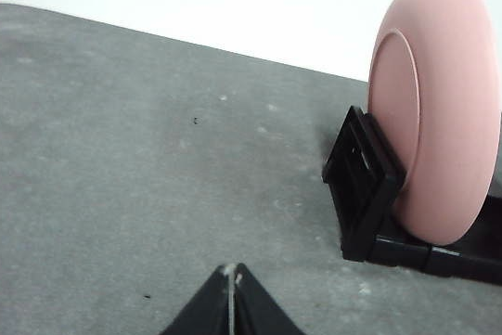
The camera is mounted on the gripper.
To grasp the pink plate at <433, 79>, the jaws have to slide right.
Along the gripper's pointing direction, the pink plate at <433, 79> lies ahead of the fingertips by 14.9 cm.
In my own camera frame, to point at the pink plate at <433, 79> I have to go up.
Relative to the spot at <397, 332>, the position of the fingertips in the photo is higher.
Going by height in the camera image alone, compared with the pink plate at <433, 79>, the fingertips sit lower.
